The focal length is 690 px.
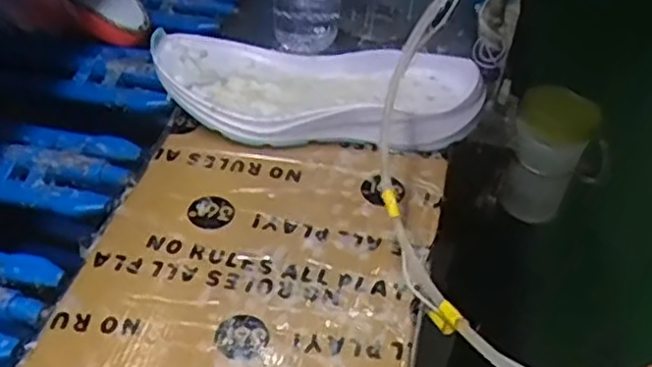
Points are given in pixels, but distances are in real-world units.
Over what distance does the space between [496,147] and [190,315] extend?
1.276 ft

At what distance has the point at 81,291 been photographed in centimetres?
46.4

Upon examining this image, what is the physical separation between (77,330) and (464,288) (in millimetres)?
517

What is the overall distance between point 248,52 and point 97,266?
0.816 ft

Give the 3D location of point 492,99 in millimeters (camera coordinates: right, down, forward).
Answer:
(178, -90, 743)

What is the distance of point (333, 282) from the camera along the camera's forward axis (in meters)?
0.482

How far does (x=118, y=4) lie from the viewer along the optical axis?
30.88 inches

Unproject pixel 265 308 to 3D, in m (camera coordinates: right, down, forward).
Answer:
(-0.040, 0.084, 0.463)

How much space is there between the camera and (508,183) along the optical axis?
0.749 meters

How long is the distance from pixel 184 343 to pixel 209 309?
0.029 metres

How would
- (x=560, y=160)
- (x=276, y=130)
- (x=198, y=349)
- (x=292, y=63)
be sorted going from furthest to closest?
1. (x=560, y=160)
2. (x=292, y=63)
3. (x=276, y=130)
4. (x=198, y=349)

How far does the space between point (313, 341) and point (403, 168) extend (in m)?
0.178

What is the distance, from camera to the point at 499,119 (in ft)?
2.417

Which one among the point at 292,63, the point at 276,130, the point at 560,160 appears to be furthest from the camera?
the point at 560,160

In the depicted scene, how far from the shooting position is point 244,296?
0.468 m

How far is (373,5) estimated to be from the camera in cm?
68.2

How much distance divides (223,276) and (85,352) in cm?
10.1

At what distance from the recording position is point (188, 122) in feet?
1.936

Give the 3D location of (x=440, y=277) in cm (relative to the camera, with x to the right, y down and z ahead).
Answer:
(13.8, 11.3, 83.7)

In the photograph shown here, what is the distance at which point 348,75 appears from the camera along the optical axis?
2.007 feet

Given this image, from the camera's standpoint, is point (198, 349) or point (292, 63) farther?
point (292, 63)

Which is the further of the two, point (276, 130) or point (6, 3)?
point (6, 3)

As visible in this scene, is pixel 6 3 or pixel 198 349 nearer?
pixel 198 349
